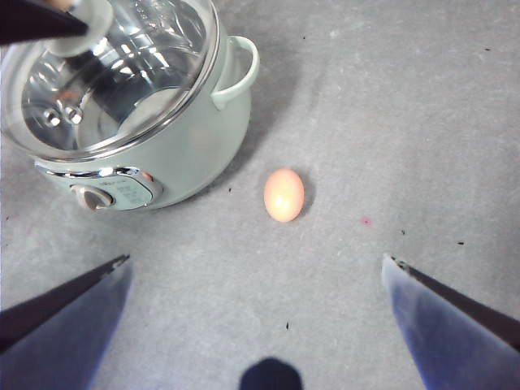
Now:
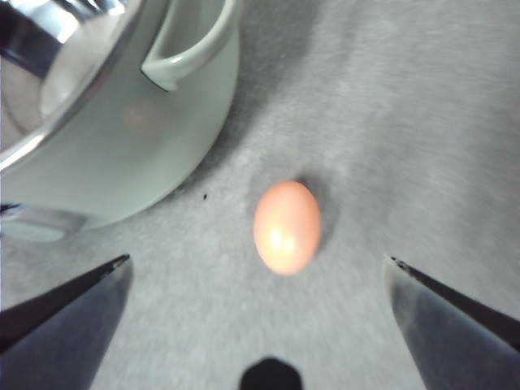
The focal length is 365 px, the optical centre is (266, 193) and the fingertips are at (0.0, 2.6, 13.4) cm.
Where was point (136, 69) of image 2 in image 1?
[207, 96]
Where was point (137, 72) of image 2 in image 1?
[208, 97]
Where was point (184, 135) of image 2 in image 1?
[221, 145]
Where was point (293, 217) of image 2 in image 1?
[287, 187]
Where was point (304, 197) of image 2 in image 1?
[294, 176]
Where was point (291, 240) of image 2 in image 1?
[287, 198]
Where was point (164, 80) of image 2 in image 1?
[220, 102]
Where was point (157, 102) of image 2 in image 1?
[213, 118]
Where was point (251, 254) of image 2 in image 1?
[262, 220]
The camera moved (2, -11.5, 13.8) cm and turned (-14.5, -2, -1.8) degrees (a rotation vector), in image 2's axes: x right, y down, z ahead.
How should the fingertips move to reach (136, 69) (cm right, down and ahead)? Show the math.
Same point in image 1: (207, 96)
Lens distortion: small
Without the rotation = (207, 96) rotated by (14.5, 2, 1.8) degrees = (219, -14)
Shift in x = 219 − 136 = 83 px
Pixels from centre = 219 − 266 = -47 px
Depth = (focal length × move right − pixels from centre × move ahead) ÷ shift = (365 × 2 − (-47) × 13.8) ÷ 83 = (730 − (-648.6)) ÷ 83 = 1378.6 ÷ 83 = 16.6 cm
Right of the camera = (x − centre x) × depth ÷ focal length = (136 − 266) × 16.6 ÷ 365 = -5.9 cm
Down from the camera = (y − centre y) × depth ÷ focal length = (69 − 193) × 16.6 ÷ 365 = -5.6 cm
Offset = (right, down, depth) − fingertips = (-5.9, -5.6, 16.6) − (0.0, 2.6, 13.4) = (-5.9, -8.2, 3.2) cm
Between the fingers? no
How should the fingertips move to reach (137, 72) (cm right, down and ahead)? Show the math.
Same point in image 1: (208, 97)
Lens distortion: small
Without the rotation = (208, 97) rotated by (14.5, 2, 1.8) degrees = (220, -12)
Shift in y = -12 − 72 = -84 px
Pixels from centre = -12 − 193 = -205 px
Depth = (focal length × move down − pixels from centre × move ahead) ÷ shift = (365 × (-11.5) − (-205) × 13.8) ÷ (-84) = (-4197.5 − (-2829)) ÷ (-84) = -1368.5 ÷ (-84) = 16.3 cm
Right of the camera = (x − centre x) × depth ÷ focal length = (137 − 266) × 16.3 ÷ 365 = -5.8 cm
Down from the camera = (y − centre y) × depth ÷ focal length = (72 − 193) × 16.3 ÷ 365 = -5.4 cm
Offset = (right, down, depth) − fingertips = (-5.8, -5.4, 16.3) − (0.0, 2.6, 13.4) = (-5.8, -8.0, 2.9) cm
Between the fingers? no
